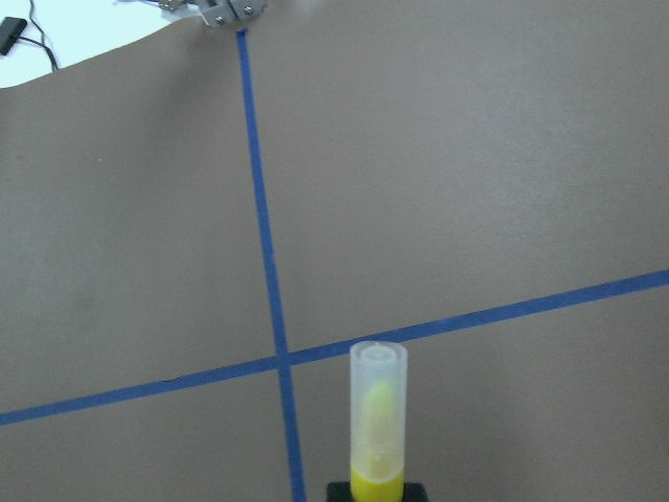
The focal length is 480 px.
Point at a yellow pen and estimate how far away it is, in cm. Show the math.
Position in the image: (377, 361)
Opposite edges: (351, 421), (405, 421)
Apparent size = 405 - 351 = 54 px
True size ~ 1.6 cm
Distance = focal length * true size / apparent size = 480 * 1.6 / 54 = 14.2 cm
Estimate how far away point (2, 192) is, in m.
0.534
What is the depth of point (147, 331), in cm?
42.7
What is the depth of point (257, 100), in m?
0.484
